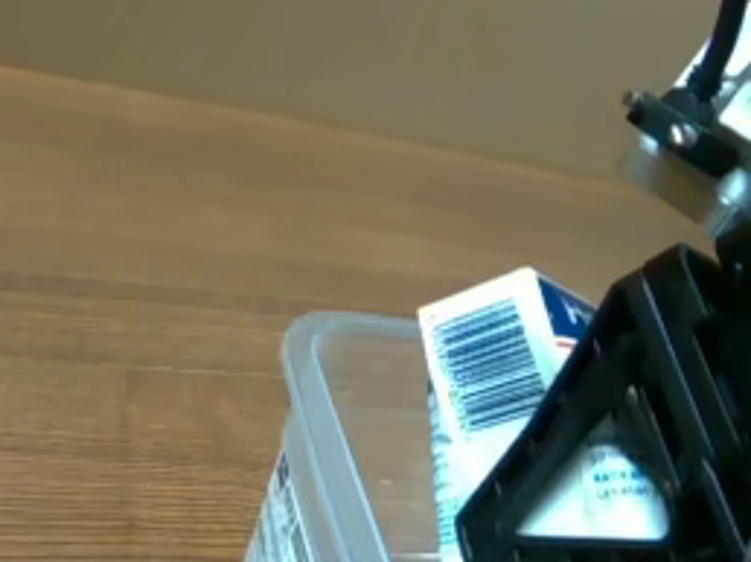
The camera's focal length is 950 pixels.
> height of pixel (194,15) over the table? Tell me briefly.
It's 5.8 centimetres up.
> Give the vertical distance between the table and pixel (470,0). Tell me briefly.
Its height is 10.9 centimetres.
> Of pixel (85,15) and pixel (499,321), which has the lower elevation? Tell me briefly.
Pixel (85,15) is lower.
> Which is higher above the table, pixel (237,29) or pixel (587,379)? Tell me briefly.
It's pixel (587,379).
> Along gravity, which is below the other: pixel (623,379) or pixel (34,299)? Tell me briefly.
It's pixel (34,299).
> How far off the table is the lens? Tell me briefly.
It's 25.0 centimetres up.
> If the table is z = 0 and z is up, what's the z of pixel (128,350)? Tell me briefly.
It's 0.0 centimetres up.
